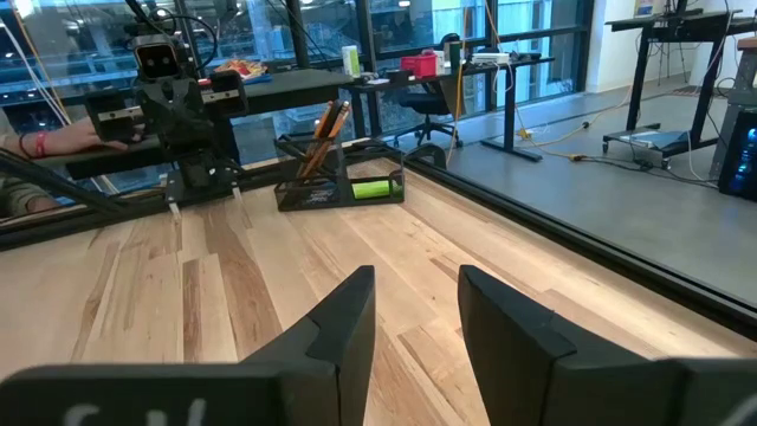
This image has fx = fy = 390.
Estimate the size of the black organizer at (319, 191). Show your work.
Real span ≈ 22.7 cm
Opposite edges: (281, 173), (402, 164)
Apparent span = √((402 - 281)² + (173 - 164)²) = 121 px
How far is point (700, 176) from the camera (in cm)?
248.5
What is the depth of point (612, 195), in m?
2.377
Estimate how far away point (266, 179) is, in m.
0.721
